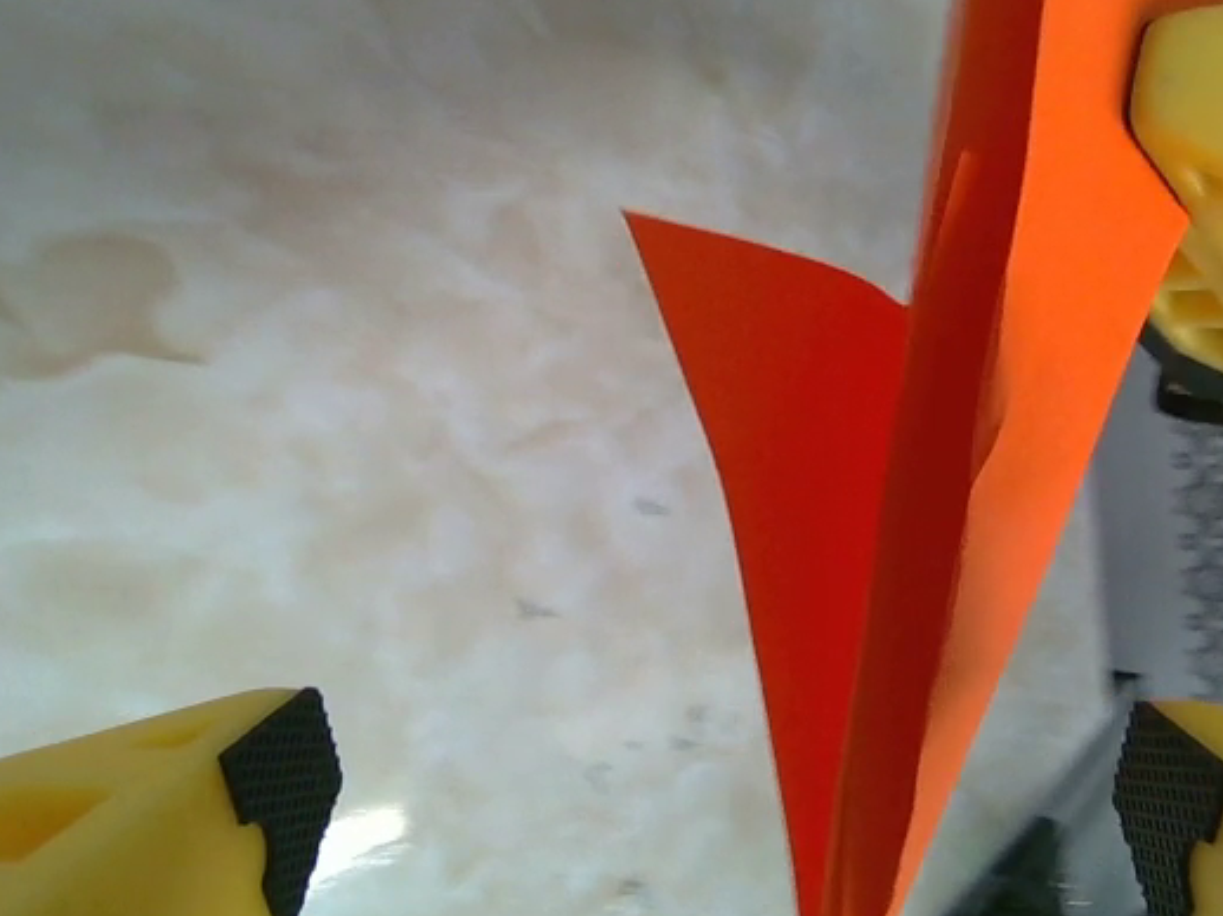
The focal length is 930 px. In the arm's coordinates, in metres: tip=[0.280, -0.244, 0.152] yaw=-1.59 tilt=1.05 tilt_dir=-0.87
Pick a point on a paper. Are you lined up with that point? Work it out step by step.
Paper: pixel (924, 537)
Spot straight below the gripper: (151, 642)
Gap right in the picture ≈ 0.017 m
Gap up in the picture ≈ 0.020 m
Picture right, in the arm's axes = (cos(yaw), sin(yaw)) = (cos(-1.59), sin(-1.59)) = (-0.019, -1.000)
Picture up, in the arm's axes = (-sin(yaw), cos(yaw)) = (1.000, -0.019)
Move = gap right · picture right + gap up · picture up = 0.017 · (-0.019, -1.000) + 0.020 · (1.000, -0.019) = (0.020, -0.017) m
Goal = tip + move = (0.280, -0.244) + (0.020, -0.017) = (0.300, -0.261) m
Length of the move = √(0.020² + (-0.017)²) = 0.026 m
Lined up (within 0.02 m)? 0.026 ≥ 0.02, so no
